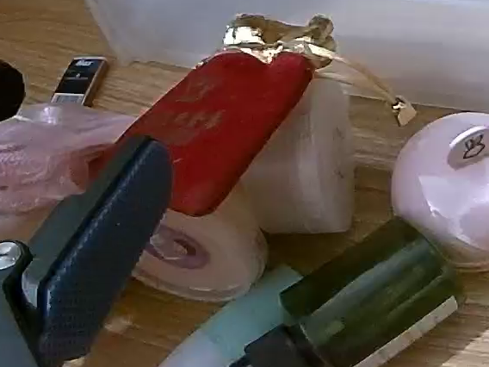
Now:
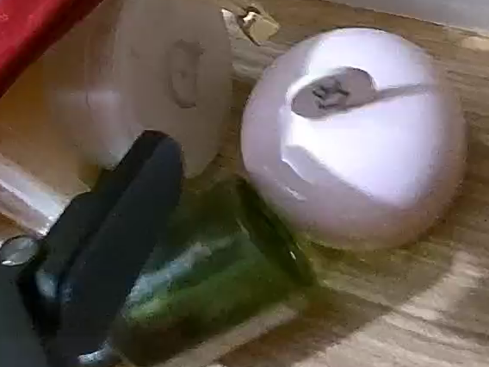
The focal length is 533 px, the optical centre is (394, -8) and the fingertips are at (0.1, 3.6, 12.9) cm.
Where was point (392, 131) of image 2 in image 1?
out of view
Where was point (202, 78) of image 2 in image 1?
[344, 159]
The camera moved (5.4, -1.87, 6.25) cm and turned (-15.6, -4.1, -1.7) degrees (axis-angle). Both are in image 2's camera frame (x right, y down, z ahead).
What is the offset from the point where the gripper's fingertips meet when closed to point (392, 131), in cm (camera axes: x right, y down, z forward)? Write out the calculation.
Same point in image 1: out of view, so can't triangulate
Estimated depth ≈ 12.1 cm
Right of the camera = (x - centre x) × depth / focal length = (392 - 394) × 12.1 / 533 = 0.0 cm
Down from the camera = (y - centre y) × depth / focal length = (131 - (-8)) × 12.1 / 533 = 3.2 cm
From the fingertips = (right, down, depth) - fingertips = (0.0, 3.2, 12.1) - (0.1, 3.6, 12.9) = (-0.1, -0.4, -0.8) cm
Would closing now pinch that exact spot? yes
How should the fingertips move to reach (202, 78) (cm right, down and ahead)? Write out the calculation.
Same point in image 1: (344, 159)
Lens distortion: large, but it mostly cancels out here
Corrected for the turn = (344, 159) rotated by (15.6, 4.1, 1.7) degrees = (381, 7)
Disparity in x = 381 - 202 = 179 px
Pixels from centre = 381 - 394 = -13 px
Depth = (focal length × move right - pixels from centre × move ahead) / disparity = (533 × 5.4 - (-13) × 6.25) / 179 = (2878.2 - (-81.25)) / 179 = 2959.45 / 179 = 16.5 cm
Right of the camera ≈ -6.3 cm
Down from the camera ≈ 2.8 cm
From the fingertips = (right, down, depth) - fingertips = (-6.3, 2.8, 16.5) - (0.1, 3.6, 12.9) = (-6.4, -0.8, 3.6) cm
Would closing now pinch that exact spot? no
